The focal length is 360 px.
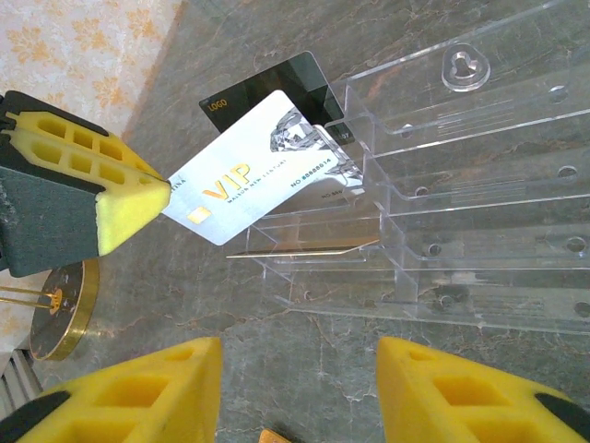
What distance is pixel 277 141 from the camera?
171 mm

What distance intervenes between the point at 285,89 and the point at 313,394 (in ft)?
0.627

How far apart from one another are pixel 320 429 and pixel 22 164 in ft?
0.703

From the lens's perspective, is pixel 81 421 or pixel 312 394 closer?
pixel 81 421

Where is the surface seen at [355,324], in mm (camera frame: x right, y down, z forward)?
(37, 69, 236)

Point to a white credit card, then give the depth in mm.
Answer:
(256, 182), 186 mm

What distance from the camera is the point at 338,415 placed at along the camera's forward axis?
0.223m

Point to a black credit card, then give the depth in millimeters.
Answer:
(277, 81), 186 millimeters

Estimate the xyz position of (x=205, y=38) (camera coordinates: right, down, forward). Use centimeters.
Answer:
(-13.9, -26.8, 53.2)

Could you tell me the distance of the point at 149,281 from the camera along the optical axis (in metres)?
0.407

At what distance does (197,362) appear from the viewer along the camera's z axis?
7.5cm

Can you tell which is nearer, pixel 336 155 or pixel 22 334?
pixel 336 155

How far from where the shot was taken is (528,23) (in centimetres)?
22.9

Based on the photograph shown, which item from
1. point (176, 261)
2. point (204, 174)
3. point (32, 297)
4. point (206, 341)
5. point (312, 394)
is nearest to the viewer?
point (206, 341)

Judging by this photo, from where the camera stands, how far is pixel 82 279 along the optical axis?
47.6 centimetres

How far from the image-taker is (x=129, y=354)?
15.20 inches

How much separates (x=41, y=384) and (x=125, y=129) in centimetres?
42.6

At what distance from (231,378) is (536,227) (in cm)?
23.8

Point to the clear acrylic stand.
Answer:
(479, 175)

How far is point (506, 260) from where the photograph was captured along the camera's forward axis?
193mm
